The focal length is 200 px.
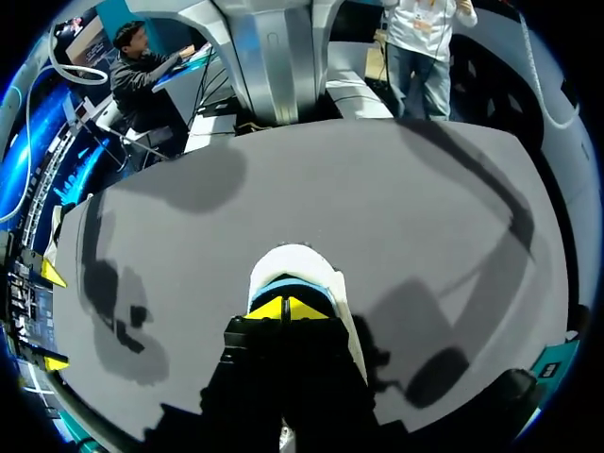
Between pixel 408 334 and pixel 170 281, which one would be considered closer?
pixel 408 334

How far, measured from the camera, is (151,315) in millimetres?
217

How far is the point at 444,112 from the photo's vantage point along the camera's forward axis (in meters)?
0.721

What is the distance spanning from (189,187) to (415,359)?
412 mm

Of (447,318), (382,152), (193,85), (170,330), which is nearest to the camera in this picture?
(447,318)

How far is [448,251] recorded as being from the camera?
213 mm

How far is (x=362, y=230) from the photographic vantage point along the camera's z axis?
9.41 inches

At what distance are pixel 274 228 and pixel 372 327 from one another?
170 mm

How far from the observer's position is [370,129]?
1.007 ft

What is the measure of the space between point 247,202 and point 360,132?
0.726 ft

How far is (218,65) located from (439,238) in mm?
1040

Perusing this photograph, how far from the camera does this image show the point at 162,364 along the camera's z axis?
0.186m

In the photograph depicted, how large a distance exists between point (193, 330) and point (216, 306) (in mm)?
50

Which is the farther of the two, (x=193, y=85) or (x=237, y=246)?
(x=193, y=85)

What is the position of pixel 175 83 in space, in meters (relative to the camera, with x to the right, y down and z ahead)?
(-0.592, -0.701, 0.660)

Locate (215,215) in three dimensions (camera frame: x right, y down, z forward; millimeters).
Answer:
(-113, -15, 268)

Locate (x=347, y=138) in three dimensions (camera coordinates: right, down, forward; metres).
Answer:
(0.087, -0.145, 0.302)

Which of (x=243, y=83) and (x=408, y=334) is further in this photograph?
(x=243, y=83)

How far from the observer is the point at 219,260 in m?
0.242

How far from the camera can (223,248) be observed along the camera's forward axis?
248 mm

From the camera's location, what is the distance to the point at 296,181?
27.6 cm

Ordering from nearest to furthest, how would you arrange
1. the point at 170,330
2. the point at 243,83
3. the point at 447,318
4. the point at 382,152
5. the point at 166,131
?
the point at 447,318 → the point at 170,330 → the point at 382,152 → the point at 243,83 → the point at 166,131

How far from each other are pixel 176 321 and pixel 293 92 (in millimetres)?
637
